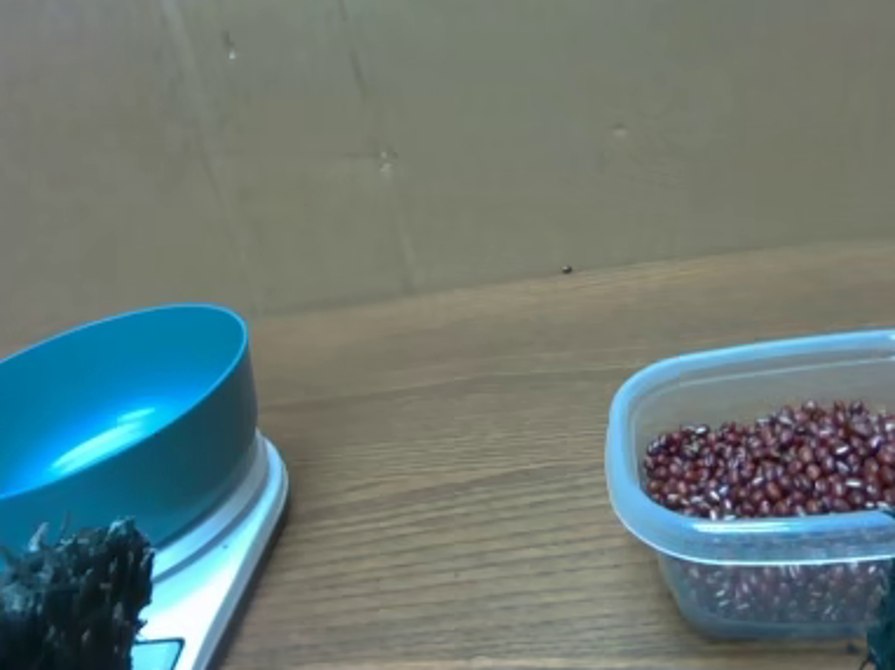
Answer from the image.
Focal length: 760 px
Prompt: If the blue bowl @ x=94, y=432 were pushed directly away from the centre of the photo, which way would it move in the image, left or right? Answer in JSON.
Response: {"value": "left"}

Prompt: Suppose the planner mirrors the frame horizontally. Which side, left or right, holds the white scale @ x=209, y=558? Answer in JSON.
Response: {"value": "right"}

Prompt: Sweeping your eyes across from the left edge, would the blue bowl @ x=94, y=432 be seen after or before the midpoint? Answer in JSON.
Response: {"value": "before"}

